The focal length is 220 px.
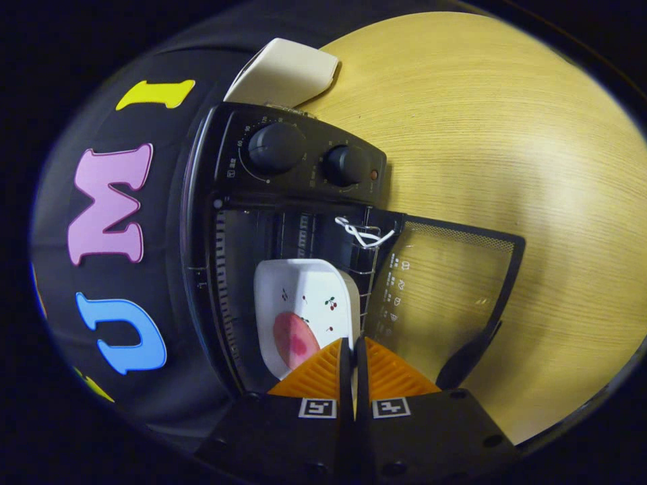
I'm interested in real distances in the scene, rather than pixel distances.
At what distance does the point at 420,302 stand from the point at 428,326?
0.03 meters

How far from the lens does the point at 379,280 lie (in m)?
0.24

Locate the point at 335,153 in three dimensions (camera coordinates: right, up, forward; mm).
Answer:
(7, 77, 155)

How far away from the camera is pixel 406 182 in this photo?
0.693ft

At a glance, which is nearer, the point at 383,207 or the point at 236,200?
the point at 236,200

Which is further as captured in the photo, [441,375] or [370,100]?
[370,100]

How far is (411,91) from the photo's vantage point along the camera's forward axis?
188 millimetres

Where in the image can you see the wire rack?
(369,269)

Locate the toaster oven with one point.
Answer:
[269, 222]

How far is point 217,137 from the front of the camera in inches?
4.21

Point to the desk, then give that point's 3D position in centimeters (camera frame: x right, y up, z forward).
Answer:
(526,168), at (16.2, 7.5, 11.4)

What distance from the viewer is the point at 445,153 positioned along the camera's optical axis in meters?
0.17

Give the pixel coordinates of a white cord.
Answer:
(362, 238)

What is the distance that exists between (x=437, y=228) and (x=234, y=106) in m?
0.20

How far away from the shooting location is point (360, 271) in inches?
7.46

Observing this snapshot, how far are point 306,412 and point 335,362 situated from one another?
0.06m

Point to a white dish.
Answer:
(306, 303)

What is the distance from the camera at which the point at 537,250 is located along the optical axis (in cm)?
11.3

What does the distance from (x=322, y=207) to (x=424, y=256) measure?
0.11 m

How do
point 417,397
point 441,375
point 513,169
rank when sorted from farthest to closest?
point 441,375 > point 513,169 > point 417,397

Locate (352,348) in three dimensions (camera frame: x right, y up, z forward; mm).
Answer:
(17, -80, 129)

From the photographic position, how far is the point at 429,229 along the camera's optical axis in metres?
0.19
